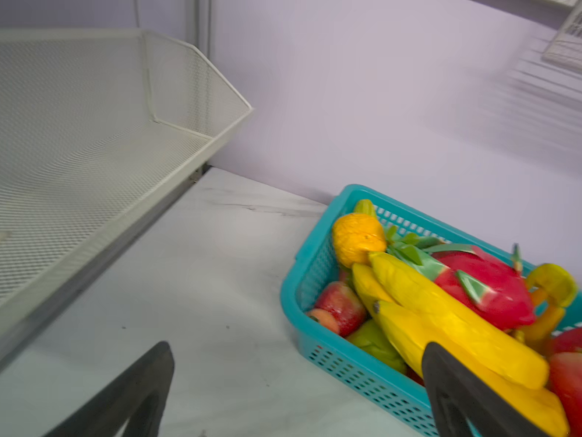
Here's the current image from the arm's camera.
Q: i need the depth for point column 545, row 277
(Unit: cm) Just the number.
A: 29.7
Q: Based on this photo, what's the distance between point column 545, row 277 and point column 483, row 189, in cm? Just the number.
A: 21.0
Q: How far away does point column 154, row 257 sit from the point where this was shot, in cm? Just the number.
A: 34.4
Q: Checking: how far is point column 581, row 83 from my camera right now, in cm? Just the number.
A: 34.8
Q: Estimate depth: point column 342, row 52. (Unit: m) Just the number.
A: 0.398
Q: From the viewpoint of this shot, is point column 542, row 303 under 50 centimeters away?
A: yep
